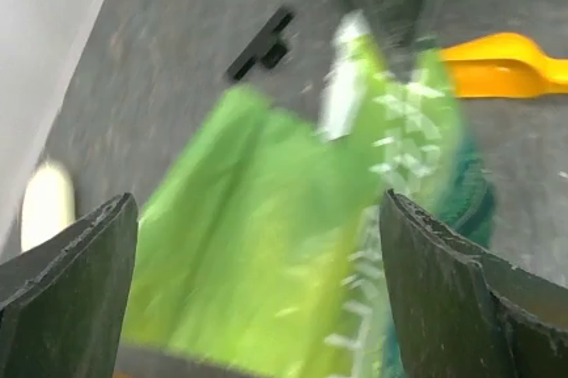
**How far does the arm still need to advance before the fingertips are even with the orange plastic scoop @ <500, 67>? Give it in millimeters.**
Approx. 259 millimeters

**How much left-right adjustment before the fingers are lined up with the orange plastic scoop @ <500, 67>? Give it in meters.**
Right 0.196 meters

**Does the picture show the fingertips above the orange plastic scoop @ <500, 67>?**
No

